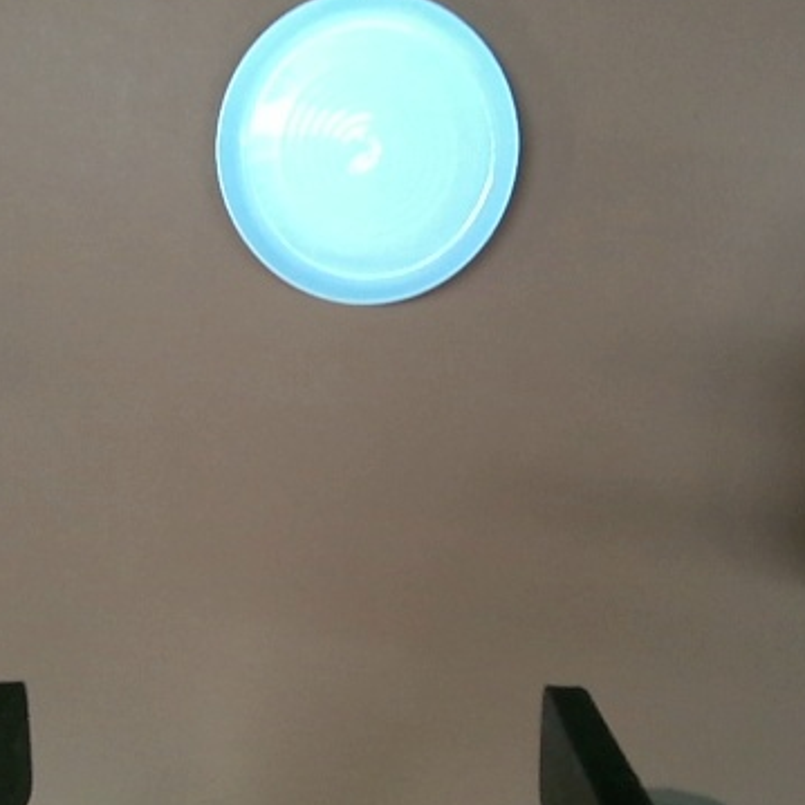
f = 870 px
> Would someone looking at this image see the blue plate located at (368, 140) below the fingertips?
no
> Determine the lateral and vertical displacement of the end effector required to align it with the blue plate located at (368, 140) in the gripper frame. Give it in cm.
2.8 cm to the right, then 19.3 cm up
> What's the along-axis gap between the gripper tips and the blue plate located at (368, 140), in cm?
38.9 cm
